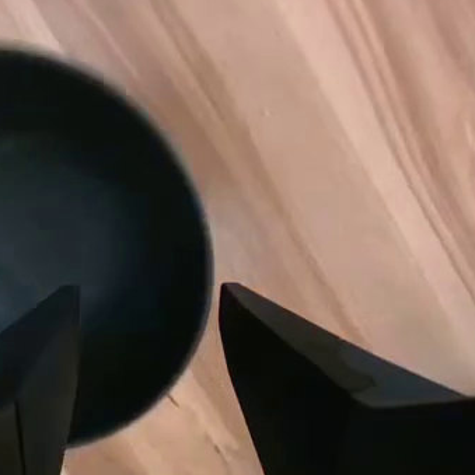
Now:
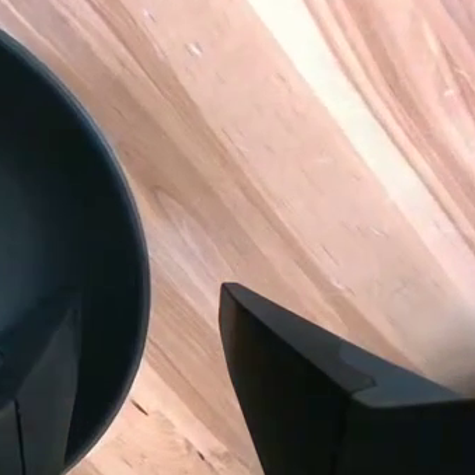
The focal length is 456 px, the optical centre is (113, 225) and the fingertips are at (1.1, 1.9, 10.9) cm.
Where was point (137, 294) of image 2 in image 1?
[202, 292]
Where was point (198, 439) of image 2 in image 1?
[216, 433]
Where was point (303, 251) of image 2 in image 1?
[331, 289]
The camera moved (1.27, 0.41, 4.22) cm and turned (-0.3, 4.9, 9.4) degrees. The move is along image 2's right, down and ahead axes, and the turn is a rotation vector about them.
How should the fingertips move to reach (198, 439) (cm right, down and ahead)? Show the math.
In image 1: (216, 433)
Lens distortion: small
Without the rotation = (216, 433) rotated by (0.3, -4.9, -9.4) degrees = (207, 410)
Parallax in y = 410 − 439 = -29 px
Pixels from centre = 410 − 225 = 185 px
Depth = (focal length × move down − pixels from centre × move ahead) / parallax = (456 × 0.41 − 185 × 4.22) / (-29) = (186.96 − 780.7) / (-29) = -593.74 / (-29) = 20.5 cm
Right of the camera = (x − centre x) × depth / focal length = (198 − 113) × 20.5 / 456 = 3.8 cm
Down from the camera = (y − centre y) × depth / focal length = (439 − 225) × 20.5 / 456 = 9.6 cm
Offset = (right, down, depth) − fingertips = (3.8, 9.6, 20.5) − (1.1, 1.9, 10.9) = (2.7, 7.7, 9.6) cm
If I closed now, would that point be between the fingertips? no
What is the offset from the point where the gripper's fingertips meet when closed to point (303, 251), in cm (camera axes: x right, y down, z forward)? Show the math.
In image 1: (331, 289)
Lens distortion: small, but the parallax is too slight for a reliable depth
Depth by eye ≈ 18.5 cm
Right of the camera = (x − centre x) × depth / focal length = (303 − 113) × 18.5 / 456 = 7.7 cm
Down from the camera = (y − centre y) × depth / focal length = (251 − 225) × 18.5 / 456 = 1.1 cm
Offset = (right, down, depth) − fingertips = (7.7, 1.1, 18.5) − (1.1, 1.9, 10.9) = (6.6, -0.8, 7.6) cm
If I closed now, would that point be between the fingertips? no
